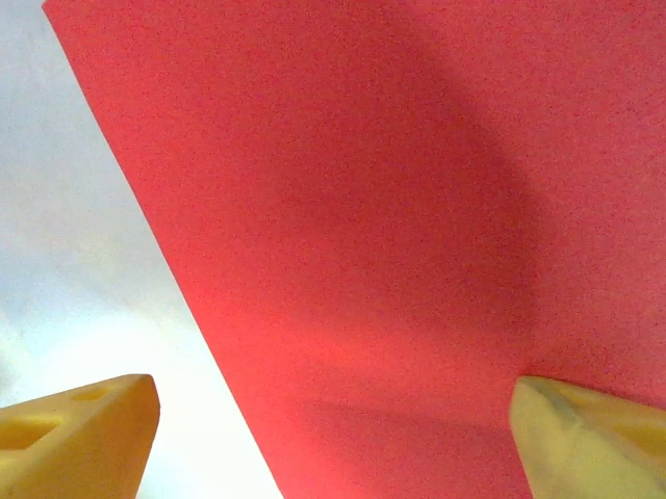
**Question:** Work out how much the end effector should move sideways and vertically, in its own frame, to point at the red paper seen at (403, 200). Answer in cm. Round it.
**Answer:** right: 1 cm / up: 4 cm

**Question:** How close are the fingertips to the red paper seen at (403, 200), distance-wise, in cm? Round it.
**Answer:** 5 cm

